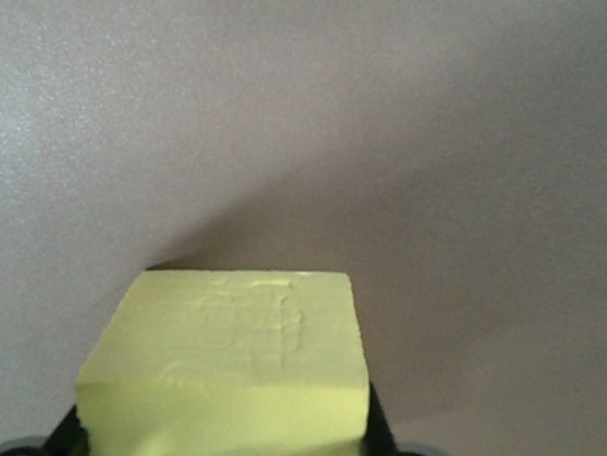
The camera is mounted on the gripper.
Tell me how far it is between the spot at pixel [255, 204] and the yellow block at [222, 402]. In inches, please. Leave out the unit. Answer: 2.4
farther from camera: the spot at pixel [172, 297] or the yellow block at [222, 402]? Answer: spot at pixel [172, 297]
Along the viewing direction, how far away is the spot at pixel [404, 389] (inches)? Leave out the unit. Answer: 7.5
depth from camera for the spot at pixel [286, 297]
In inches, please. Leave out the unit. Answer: 6.3
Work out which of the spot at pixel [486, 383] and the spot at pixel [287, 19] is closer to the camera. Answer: spot at pixel [287, 19]
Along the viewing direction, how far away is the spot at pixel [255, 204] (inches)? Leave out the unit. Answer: 6.7
